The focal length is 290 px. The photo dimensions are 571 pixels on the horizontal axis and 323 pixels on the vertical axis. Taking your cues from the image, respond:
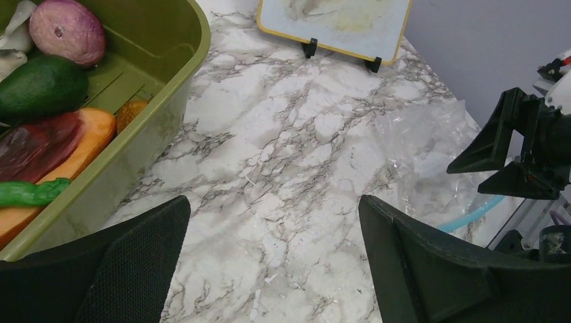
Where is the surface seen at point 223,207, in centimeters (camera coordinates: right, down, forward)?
(-8.5, 5.6, 38.6)

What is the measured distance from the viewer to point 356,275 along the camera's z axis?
41.0 centimetres

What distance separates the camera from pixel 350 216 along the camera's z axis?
17.65 inches

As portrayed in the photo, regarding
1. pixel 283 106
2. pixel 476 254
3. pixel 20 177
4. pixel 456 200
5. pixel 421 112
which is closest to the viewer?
pixel 476 254

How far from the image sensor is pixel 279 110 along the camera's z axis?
0.490 meters

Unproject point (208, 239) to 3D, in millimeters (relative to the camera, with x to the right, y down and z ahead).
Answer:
(-99, 92, 362)

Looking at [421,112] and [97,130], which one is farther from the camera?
[421,112]

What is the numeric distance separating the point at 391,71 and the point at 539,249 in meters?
0.427

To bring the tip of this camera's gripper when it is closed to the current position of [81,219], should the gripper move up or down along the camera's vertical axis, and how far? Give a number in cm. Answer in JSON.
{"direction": "down", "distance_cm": 2.5}

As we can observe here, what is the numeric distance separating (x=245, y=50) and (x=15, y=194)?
15.43 inches

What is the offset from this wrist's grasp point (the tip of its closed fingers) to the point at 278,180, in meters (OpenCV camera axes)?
(-0.007, 0.004, 0.283)

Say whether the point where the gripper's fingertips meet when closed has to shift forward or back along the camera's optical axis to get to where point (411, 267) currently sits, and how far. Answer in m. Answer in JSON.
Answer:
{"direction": "back", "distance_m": 0.059}

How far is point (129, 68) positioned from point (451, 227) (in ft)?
1.865

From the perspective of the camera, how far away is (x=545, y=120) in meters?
0.325

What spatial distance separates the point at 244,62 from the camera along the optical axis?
510 mm

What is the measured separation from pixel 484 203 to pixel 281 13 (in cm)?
52.9

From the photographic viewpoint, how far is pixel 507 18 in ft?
1.990

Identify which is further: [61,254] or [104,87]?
[104,87]

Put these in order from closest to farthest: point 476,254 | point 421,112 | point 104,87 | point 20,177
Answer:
point 476,254
point 20,177
point 104,87
point 421,112

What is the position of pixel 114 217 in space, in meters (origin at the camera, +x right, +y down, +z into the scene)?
(-0.202, 0.061, 0.336)

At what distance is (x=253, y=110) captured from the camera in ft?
1.546

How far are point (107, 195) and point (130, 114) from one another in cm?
11.0

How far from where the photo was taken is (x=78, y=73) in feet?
1.074

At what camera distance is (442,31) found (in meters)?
0.709

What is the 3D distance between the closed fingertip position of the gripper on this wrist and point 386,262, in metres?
0.061

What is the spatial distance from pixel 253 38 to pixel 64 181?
0.401 metres

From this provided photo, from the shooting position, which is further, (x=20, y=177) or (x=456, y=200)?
(x=456, y=200)
